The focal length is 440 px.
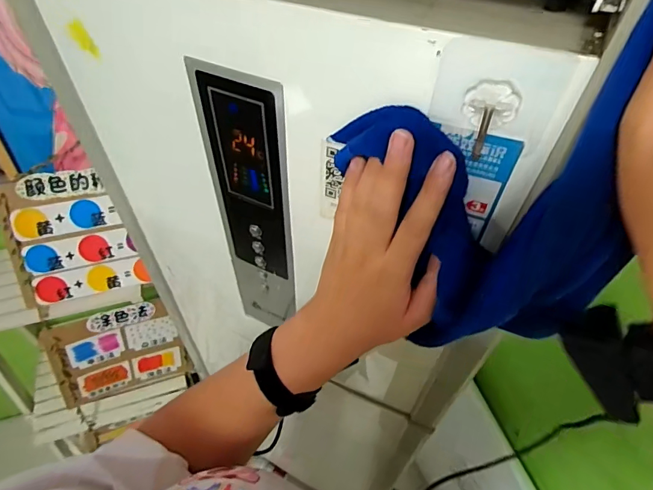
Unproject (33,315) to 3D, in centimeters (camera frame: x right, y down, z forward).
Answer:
(-54.3, 13.1, 77.2)

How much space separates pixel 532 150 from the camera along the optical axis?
247 millimetres

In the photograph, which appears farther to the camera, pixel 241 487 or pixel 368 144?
pixel 241 487

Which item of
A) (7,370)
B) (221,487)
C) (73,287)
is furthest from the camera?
(7,370)

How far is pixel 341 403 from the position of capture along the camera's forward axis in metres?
1.328

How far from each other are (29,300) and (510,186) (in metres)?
0.836

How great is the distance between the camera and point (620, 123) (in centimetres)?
19.4

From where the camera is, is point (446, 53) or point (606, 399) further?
point (606, 399)

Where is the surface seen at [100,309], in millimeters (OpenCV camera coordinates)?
(-440, 125, 819)

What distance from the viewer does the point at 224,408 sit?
0.360 metres

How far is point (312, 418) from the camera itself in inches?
53.06

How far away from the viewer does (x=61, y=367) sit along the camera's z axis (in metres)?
0.828

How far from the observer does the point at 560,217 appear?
0.233 metres

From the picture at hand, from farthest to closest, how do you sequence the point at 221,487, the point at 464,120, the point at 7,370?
the point at 7,370 → the point at 221,487 → the point at 464,120

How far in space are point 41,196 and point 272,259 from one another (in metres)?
0.533

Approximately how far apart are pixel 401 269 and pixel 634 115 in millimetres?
142

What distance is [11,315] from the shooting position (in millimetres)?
762

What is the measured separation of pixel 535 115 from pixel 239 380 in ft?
0.949

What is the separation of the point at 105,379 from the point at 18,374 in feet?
0.948

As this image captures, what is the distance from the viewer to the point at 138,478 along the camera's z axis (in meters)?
0.293

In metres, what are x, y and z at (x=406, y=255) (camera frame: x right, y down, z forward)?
(0.050, 0.007, 0.281)

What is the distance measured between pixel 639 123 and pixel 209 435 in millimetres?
348

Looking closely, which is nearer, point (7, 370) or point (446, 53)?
point (446, 53)
